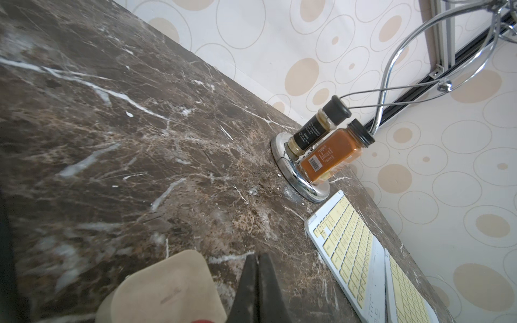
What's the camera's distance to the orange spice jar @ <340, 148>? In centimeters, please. Roughly 26.5 cm.
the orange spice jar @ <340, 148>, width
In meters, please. Roughly 0.045 m.
